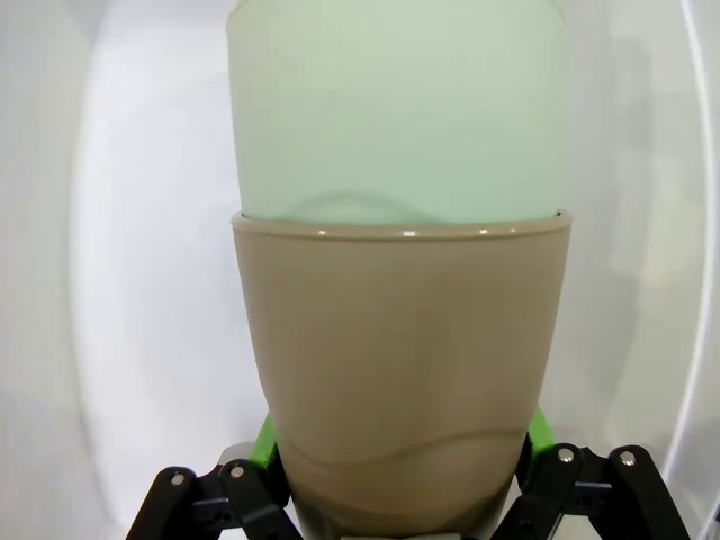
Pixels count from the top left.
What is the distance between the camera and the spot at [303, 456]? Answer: Along the camera's viewing axis, the spot at [303, 456] is 8.8 centimeters out.
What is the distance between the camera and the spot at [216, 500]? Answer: Along the camera's viewing axis, the spot at [216, 500] is 8.6 centimeters out.
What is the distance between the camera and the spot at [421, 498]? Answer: Along the camera's viewing axis, the spot at [421, 498] is 8.4 centimeters out.
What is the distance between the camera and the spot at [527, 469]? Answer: Along the camera's viewing axis, the spot at [527, 469] is 9.7 centimeters out.
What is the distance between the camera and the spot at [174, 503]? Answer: Along the camera's viewing axis, the spot at [174, 503] is 7.9 centimeters out.
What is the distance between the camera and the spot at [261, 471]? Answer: Along the camera's viewing axis, the spot at [261, 471] is 9.7 centimeters out.
